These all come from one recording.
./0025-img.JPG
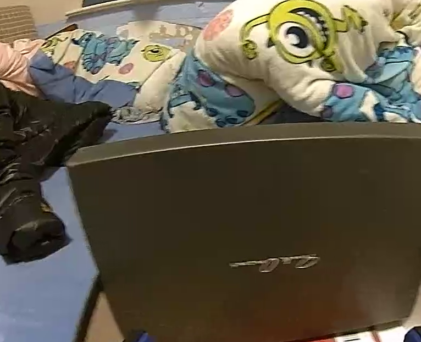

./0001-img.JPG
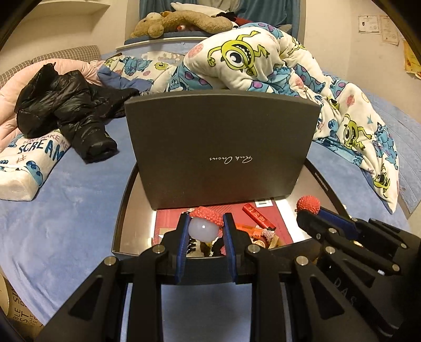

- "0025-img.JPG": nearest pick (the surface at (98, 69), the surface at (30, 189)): The surface at (30, 189).
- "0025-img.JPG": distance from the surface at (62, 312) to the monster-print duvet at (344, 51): 61.8cm.
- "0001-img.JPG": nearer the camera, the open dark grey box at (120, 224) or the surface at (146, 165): The open dark grey box at (120, 224).
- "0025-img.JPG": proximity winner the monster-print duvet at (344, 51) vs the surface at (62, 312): The surface at (62, 312).
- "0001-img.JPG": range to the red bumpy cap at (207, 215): 11.0cm.
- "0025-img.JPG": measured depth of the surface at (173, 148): 22.9cm.
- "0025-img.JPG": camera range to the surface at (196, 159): 23.1cm.
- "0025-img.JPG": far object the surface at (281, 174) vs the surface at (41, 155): The surface at (41, 155).
